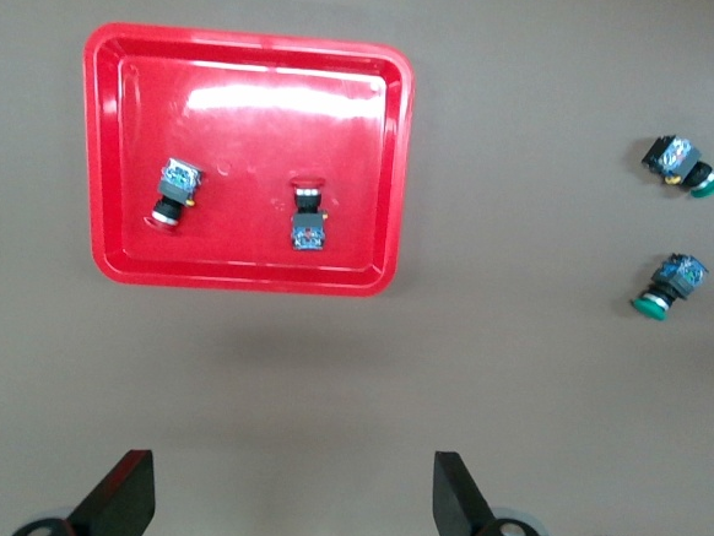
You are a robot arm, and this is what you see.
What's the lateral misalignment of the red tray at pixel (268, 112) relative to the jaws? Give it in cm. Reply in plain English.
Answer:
To line the gripper up with the red tray at pixel (268, 112), it needs to move 5.2 cm left.
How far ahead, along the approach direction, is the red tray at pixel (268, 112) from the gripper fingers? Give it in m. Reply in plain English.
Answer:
Along the gripper's pointing direction, the red tray at pixel (268, 112) lies ahead of the fingertips by 0.369 m.
